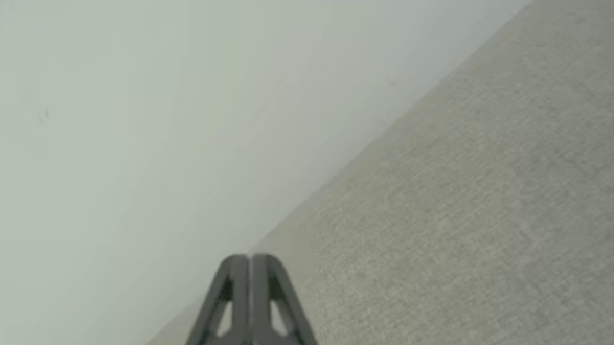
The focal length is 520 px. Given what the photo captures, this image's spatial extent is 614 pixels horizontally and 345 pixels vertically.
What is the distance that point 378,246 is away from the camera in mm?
328

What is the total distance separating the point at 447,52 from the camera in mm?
614

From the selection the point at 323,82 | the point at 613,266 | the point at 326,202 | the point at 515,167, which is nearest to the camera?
the point at 613,266

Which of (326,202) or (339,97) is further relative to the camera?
(339,97)

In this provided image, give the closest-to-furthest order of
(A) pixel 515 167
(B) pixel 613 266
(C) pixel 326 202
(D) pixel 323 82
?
(B) pixel 613 266
(A) pixel 515 167
(C) pixel 326 202
(D) pixel 323 82

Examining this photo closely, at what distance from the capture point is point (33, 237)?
2.234ft

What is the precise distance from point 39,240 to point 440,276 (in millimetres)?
611

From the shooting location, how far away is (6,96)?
59.9 centimetres

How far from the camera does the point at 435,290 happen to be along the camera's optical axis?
0.869 ft

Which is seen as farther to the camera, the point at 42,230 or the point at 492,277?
the point at 42,230

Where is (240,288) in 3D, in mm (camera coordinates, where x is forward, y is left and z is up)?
(90, 12, -21)

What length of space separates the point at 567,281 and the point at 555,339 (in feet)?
0.086

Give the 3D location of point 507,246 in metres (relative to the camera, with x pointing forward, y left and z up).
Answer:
(0.254, -0.095, -0.036)

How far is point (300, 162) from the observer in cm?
65.8

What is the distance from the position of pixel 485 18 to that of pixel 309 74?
0.646 ft

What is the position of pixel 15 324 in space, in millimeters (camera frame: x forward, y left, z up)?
(744, 465, -239)

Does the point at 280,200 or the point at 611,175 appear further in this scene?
the point at 280,200

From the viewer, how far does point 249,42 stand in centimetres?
59.5

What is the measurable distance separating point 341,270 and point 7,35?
19.12 inches

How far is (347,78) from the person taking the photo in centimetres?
62.0

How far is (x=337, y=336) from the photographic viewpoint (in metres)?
0.295

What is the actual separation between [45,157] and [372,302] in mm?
515

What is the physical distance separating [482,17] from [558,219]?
410mm
